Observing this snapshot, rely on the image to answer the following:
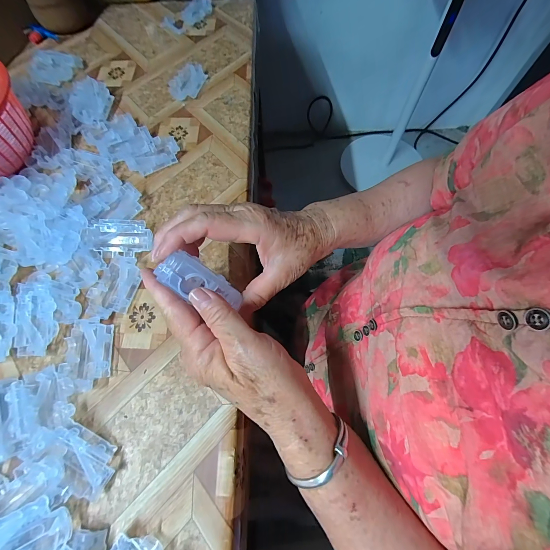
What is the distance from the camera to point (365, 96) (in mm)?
1576

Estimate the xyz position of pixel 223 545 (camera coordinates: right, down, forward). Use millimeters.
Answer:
(-40, 211, 219)

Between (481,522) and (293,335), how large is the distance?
307mm

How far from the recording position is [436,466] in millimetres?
179

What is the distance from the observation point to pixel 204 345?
191mm

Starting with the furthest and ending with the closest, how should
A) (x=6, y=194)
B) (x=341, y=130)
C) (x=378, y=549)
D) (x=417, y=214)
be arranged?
(x=341, y=130) → (x=6, y=194) → (x=417, y=214) → (x=378, y=549)

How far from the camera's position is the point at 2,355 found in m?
0.27

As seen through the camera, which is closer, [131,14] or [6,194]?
[6,194]

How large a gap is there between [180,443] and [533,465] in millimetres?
244

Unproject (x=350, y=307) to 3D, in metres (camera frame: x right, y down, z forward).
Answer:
(0.087, 0.037, 0.322)

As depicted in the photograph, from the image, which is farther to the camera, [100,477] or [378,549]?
[100,477]

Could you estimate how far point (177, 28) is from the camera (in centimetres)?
54.0

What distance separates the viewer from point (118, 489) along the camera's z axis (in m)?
0.23

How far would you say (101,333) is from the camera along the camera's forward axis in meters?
0.28

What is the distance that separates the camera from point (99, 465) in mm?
235

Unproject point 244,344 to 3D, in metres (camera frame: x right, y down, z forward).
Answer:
(-0.019, 0.044, 0.178)

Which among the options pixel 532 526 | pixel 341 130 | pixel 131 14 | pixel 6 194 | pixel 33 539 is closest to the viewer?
pixel 532 526

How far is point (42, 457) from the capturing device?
0.767 feet

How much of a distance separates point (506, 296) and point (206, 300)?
182 millimetres

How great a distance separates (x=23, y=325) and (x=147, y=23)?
24.11 inches

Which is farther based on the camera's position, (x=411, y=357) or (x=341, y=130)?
(x=341, y=130)

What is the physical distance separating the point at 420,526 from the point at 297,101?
1687 millimetres

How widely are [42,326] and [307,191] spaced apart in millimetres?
1543
